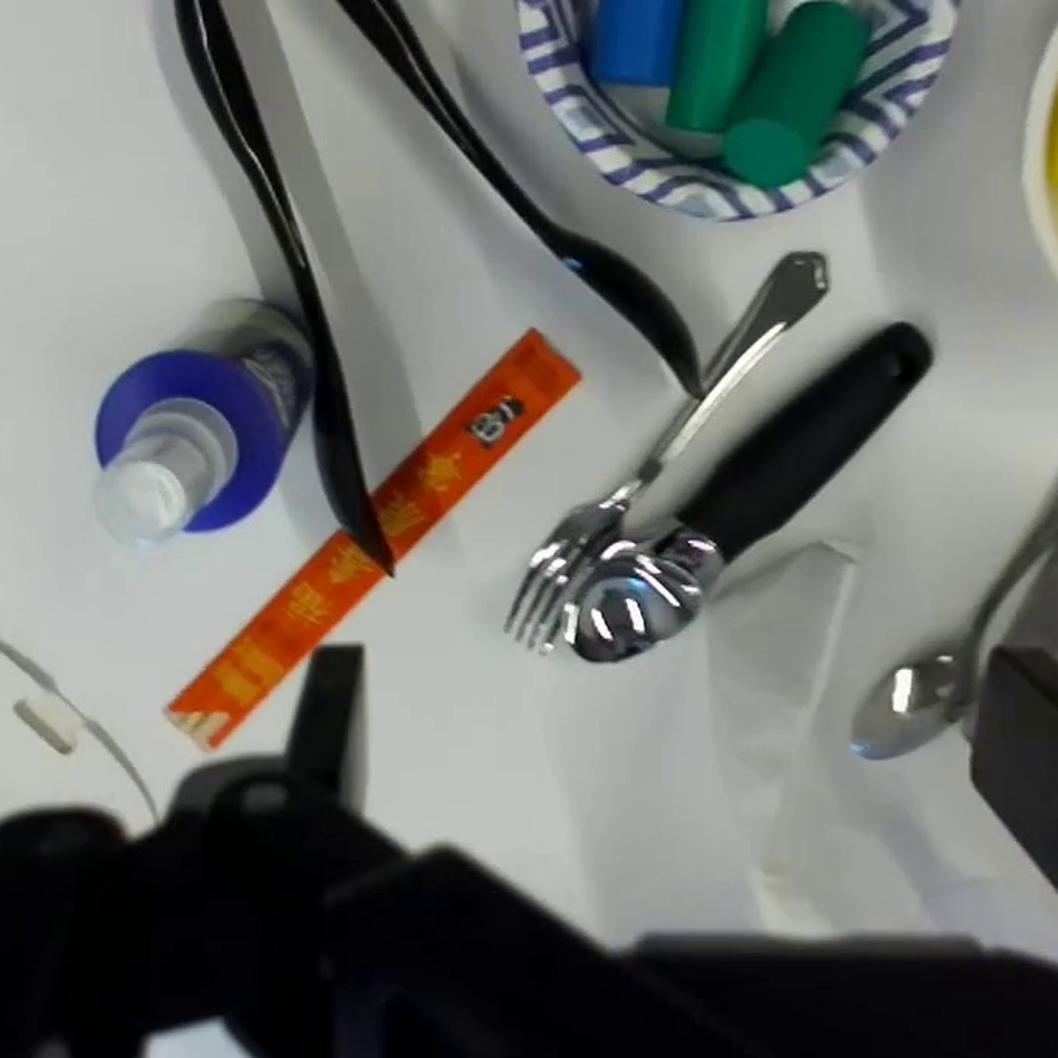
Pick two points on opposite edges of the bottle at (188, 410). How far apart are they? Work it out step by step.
True size ≈ 5.0 cm
Edges: (149, 356), (258, 507)
Apparent size = √((258 − 149)² + (507 − 356)²) = 186 px
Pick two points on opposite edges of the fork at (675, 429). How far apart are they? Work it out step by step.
True size ≈ 19.2 cm
Edges: (517, 641), (807, 253)
Apparent size = √((807 − 517)² + (641 − 253)²) = 484 px
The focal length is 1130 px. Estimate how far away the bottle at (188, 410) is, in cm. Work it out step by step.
Depth = focal length × true size / apparent size = 1130 × 5.0 / 186 = 30.4 cm
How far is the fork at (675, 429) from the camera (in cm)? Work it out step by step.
Depth = focal length × true size / apparent size = 1130 × 19.2 / 484 = 44.8 cm
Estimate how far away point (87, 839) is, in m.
0.107
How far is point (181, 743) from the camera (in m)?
0.497
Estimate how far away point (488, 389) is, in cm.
45.5
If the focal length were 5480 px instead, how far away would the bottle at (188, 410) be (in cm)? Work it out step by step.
Depth = focal length × true size / apparent size = 5480 × 5.0 / 186 = 147.3 cm
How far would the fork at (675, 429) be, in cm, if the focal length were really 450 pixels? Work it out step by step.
Depth = focal length × true size / apparent size = 450 × 19.2 / 484 = 17.9 cm
